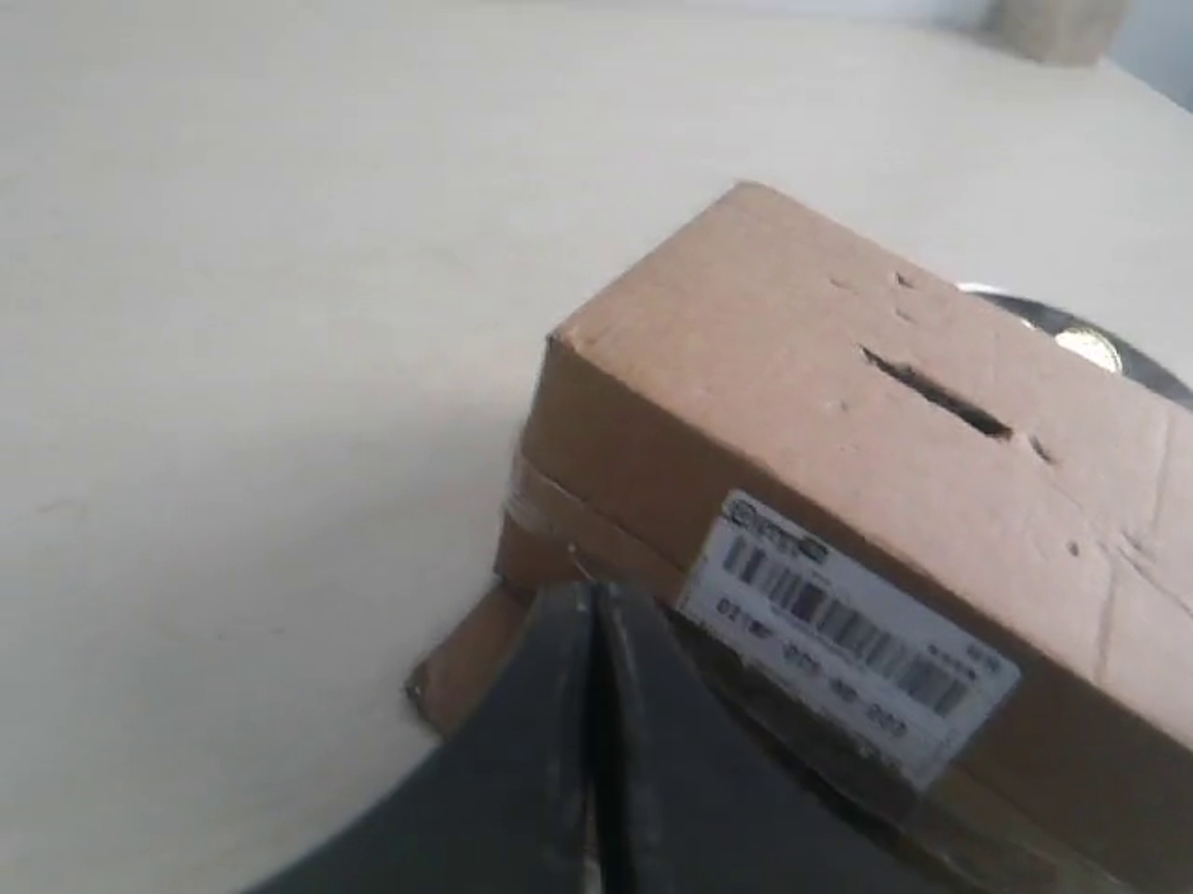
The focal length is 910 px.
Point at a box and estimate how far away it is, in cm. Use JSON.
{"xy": [901, 513], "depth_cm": 22.4}
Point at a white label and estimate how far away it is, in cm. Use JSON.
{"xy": [871, 660], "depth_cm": 22.7}
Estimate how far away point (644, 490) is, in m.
0.24
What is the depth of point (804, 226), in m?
0.31
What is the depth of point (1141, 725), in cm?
20.1
